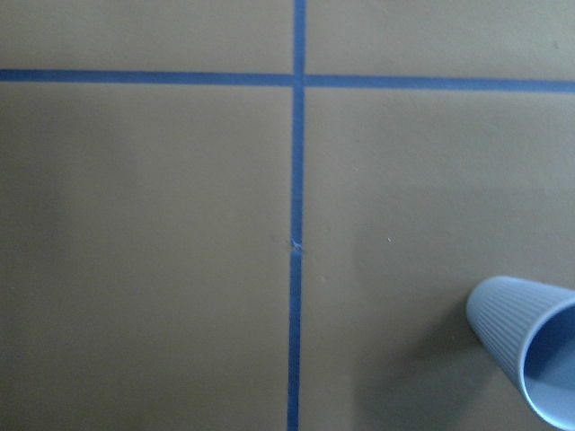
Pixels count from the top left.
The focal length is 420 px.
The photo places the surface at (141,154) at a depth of 34.1 cm.
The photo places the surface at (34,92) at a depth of 33.6 cm.
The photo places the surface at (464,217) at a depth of 34.6 cm.
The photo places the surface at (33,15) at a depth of 33.1 cm.
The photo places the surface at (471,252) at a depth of 34.8 cm.
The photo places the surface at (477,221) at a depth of 34.6 cm.
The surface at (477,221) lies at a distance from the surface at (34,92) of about 37.6 cm.
